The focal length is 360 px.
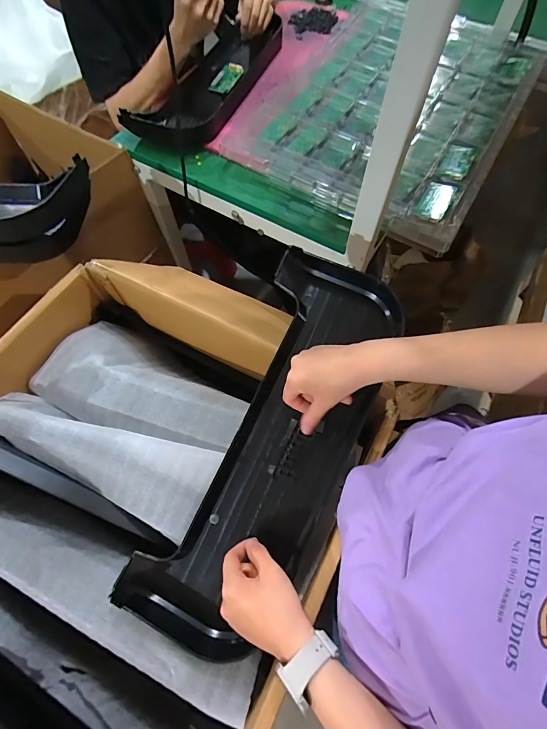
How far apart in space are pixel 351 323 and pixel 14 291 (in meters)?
0.64

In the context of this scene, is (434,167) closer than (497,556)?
No

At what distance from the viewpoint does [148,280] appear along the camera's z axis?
1.838 feet

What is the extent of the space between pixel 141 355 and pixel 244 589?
41.1cm

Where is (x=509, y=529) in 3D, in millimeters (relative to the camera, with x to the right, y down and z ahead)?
(140, 98, 213)

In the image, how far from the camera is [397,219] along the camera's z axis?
62.1 centimetres

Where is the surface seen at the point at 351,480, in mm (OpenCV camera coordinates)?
(89, 131, 406)

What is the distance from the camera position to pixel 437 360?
14.99 inches

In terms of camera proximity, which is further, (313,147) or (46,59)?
(46,59)

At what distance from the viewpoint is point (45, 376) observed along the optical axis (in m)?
0.56

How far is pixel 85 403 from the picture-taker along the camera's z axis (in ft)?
1.76

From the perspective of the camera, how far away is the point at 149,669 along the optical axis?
1.354 ft

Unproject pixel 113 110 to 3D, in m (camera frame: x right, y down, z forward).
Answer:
(-0.364, -0.576, 0.814)

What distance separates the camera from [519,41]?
83.4 cm

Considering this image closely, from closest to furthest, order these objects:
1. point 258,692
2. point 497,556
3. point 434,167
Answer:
point 497,556 < point 258,692 < point 434,167

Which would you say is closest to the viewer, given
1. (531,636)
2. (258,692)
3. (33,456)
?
(531,636)

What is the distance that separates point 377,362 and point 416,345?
4.5cm

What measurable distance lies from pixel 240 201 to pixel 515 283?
4.354 ft

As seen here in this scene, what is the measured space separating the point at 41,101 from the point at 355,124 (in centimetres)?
124.5

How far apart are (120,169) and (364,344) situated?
0.70 m

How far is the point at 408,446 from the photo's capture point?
37.1 cm

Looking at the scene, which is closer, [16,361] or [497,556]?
[497,556]

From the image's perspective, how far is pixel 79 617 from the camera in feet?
1.41
